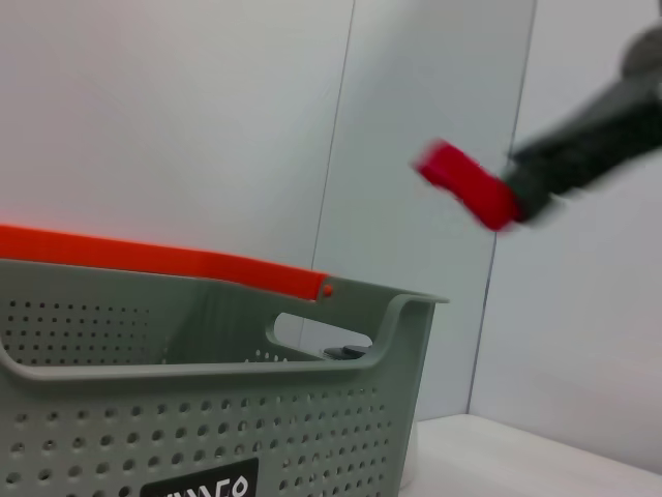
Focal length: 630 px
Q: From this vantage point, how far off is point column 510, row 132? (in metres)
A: 0.924 m
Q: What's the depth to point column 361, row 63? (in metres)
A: 0.677 m
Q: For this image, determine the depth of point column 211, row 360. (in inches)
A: 20.9 in
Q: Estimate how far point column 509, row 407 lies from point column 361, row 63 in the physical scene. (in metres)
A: 0.541 m
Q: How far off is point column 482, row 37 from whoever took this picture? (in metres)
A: 0.834 m
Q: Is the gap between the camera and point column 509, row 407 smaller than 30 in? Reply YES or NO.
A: NO
